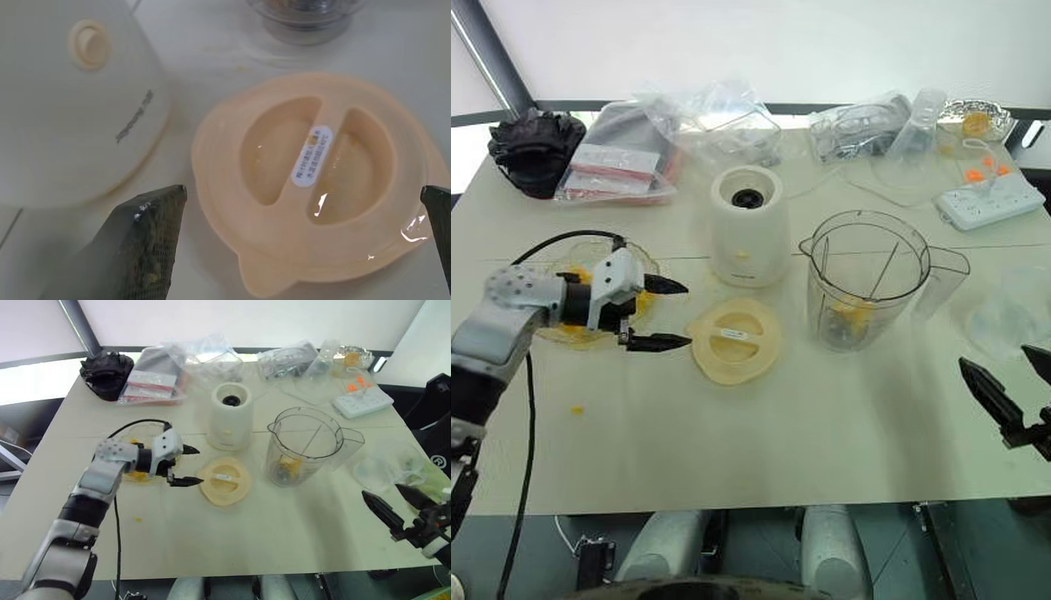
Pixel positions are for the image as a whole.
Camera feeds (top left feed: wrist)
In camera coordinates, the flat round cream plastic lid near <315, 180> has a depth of 17.0 centimeters.
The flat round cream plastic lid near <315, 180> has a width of 12.7 centimeters.
